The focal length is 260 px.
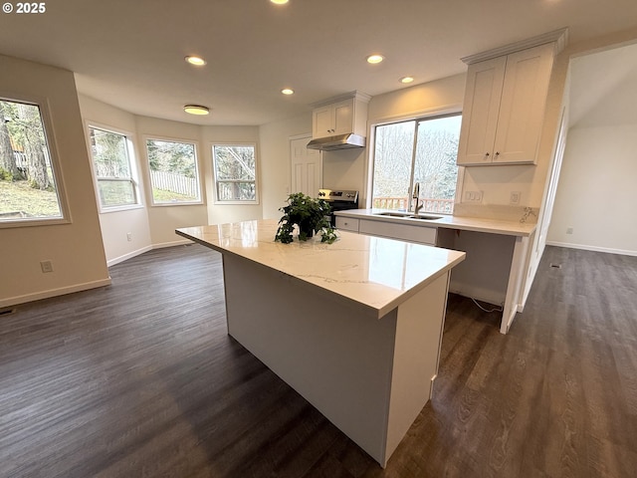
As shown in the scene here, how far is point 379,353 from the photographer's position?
110 cm

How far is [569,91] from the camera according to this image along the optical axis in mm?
3066

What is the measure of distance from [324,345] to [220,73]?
2904mm

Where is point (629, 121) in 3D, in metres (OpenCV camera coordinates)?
(5.31, -2.00, 4.40)

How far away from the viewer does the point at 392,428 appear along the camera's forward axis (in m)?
1.18

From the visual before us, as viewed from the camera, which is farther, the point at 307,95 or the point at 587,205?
the point at 587,205

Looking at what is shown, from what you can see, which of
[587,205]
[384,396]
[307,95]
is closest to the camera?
[384,396]

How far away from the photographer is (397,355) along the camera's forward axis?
1084 millimetres

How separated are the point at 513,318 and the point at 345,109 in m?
3.05

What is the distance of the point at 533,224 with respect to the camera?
230cm

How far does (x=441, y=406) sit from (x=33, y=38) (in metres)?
4.05

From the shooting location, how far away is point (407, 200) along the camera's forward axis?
3.44m

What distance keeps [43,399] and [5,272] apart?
2.02 metres

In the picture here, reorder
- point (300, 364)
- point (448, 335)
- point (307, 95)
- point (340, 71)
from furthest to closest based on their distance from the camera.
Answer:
point (307, 95) > point (340, 71) > point (448, 335) > point (300, 364)

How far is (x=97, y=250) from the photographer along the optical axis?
3143mm

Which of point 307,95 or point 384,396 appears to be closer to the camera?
point 384,396

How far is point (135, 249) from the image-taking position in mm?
4535

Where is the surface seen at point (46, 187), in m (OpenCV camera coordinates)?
(-2.95, -0.55, 2.79)

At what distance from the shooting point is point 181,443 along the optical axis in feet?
4.19

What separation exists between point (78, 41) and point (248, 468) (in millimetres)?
3288

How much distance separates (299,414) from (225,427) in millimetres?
393

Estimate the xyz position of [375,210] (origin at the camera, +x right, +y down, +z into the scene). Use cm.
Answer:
(79, -39, 353)

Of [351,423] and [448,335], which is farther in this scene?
[448,335]
